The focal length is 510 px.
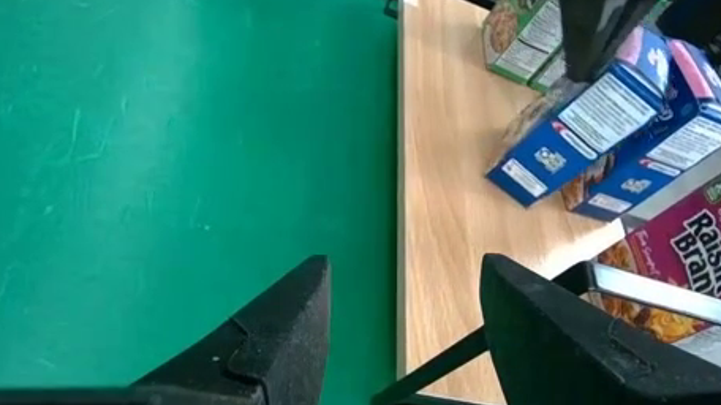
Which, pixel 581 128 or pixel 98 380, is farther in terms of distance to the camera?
pixel 581 128

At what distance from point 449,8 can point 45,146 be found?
36.8 cm

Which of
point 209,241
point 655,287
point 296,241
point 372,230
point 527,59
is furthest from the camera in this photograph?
point 527,59

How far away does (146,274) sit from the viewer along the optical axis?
0.289m

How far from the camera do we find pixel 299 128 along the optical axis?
39.5cm

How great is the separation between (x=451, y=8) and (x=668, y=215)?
0.957ft

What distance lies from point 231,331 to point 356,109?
373 mm

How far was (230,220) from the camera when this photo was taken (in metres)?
0.328

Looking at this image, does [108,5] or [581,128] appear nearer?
[581,128]

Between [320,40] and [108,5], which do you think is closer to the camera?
[108,5]

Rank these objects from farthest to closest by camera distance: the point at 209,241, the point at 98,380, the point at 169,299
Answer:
the point at 209,241
the point at 169,299
the point at 98,380

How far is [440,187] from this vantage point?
1.160ft

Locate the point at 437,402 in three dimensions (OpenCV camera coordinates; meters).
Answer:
(0.040, 0.105, 0.271)

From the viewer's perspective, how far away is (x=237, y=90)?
0.393m

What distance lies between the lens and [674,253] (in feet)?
0.969

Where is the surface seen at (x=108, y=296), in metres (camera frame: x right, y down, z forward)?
(-0.134, 0.050, 0.274)

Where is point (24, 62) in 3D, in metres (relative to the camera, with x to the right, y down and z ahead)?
(-0.220, -0.092, 0.335)

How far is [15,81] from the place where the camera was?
32.5 cm

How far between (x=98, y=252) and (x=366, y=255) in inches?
6.42

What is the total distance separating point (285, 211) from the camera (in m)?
0.348

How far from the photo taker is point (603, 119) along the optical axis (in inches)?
12.39

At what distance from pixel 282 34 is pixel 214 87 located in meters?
0.098

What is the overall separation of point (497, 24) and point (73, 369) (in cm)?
41.9
